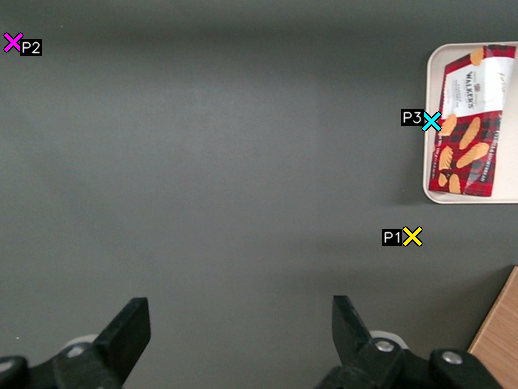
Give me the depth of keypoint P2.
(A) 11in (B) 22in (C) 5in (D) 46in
(B)
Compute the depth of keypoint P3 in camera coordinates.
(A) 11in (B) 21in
(B)
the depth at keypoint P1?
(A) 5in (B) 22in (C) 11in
(B)
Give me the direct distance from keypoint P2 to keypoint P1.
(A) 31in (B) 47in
(A)
